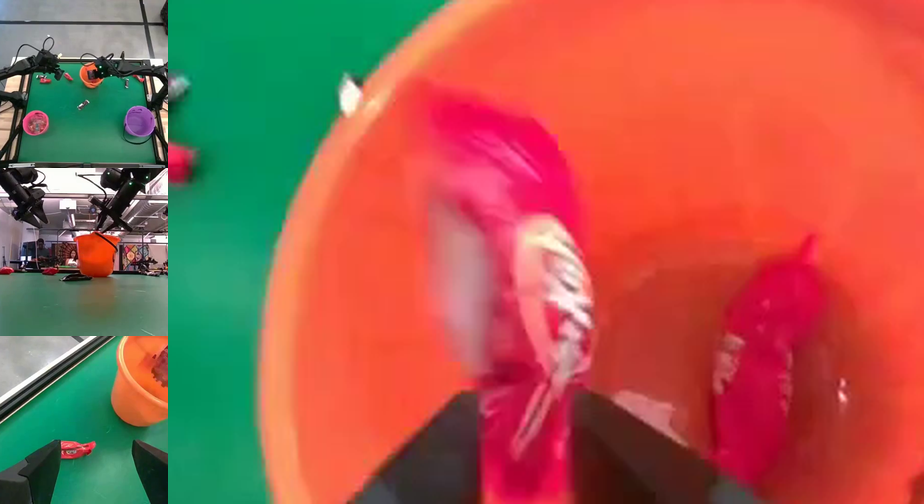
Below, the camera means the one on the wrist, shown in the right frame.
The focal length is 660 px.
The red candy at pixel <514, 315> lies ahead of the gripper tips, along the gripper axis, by 1.2 centimetres.
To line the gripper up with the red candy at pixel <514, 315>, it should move 0.3 centimetres left and 1.3 centimetres up.
